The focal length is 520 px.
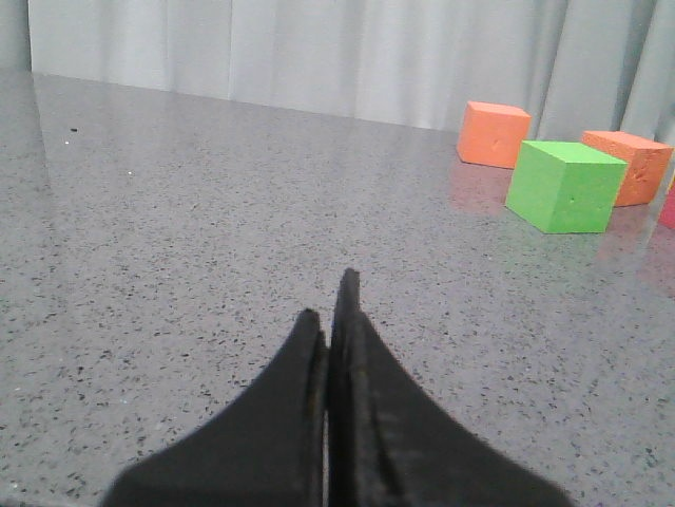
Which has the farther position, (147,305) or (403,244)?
(403,244)

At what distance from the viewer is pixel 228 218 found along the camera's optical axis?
378 mm

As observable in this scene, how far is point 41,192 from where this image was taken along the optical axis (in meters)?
0.380

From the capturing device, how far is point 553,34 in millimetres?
687

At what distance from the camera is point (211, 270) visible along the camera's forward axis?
0.306 meters

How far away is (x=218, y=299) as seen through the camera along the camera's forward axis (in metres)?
0.281

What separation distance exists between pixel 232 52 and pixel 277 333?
1.867 feet

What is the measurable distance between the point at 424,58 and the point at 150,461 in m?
0.715

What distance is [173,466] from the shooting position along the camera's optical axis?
60mm

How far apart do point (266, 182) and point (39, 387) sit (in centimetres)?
27.6

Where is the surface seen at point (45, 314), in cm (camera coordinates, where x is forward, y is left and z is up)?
(25.2, 14.1, -4.1)

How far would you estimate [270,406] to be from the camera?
7.7 centimetres

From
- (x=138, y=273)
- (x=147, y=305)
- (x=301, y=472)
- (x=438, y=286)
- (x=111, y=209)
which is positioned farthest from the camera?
(x=111, y=209)

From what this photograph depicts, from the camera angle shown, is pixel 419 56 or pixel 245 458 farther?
pixel 419 56

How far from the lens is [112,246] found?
12.61 inches

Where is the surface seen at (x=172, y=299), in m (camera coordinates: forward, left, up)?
(0.276, 0.088, -0.037)

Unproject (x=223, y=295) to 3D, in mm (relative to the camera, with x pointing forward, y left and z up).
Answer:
(284, 63, -36)

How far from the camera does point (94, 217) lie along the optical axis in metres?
0.354

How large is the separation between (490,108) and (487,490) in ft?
1.911

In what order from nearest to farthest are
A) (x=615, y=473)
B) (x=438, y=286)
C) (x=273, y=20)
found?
(x=615, y=473) < (x=438, y=286) < (x=273, y=20)

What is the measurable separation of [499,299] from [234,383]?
0.568 ft

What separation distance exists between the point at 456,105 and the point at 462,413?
1.895 feet

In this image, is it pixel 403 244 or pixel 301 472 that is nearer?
pixel 301 472
